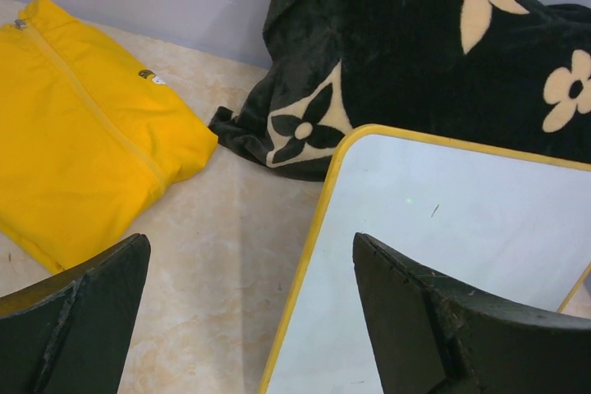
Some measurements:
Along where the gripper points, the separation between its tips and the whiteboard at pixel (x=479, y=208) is 10.0 cm.
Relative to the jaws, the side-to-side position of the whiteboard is 19.1 cm to the right.
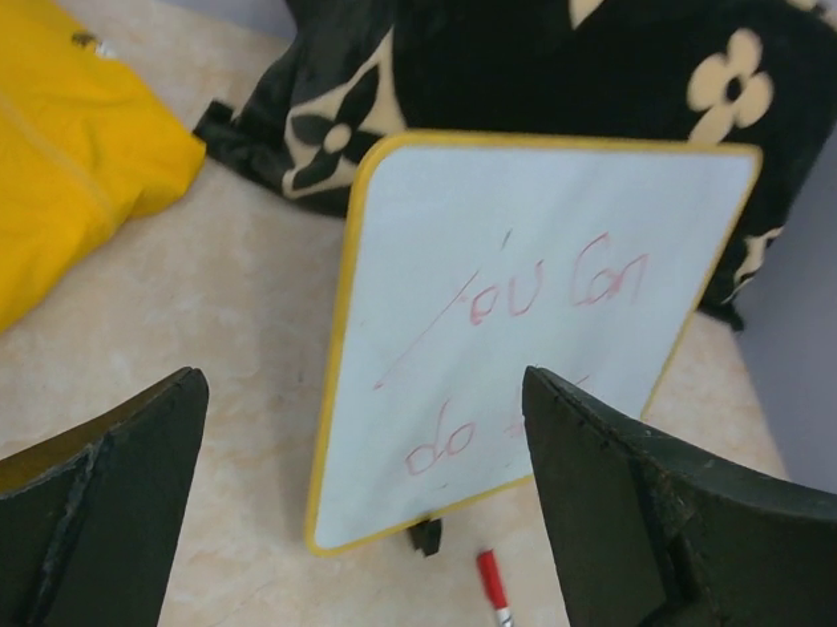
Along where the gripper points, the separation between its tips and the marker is 5.4 cm.
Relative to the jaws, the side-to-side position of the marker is 9.9 cm to the right.
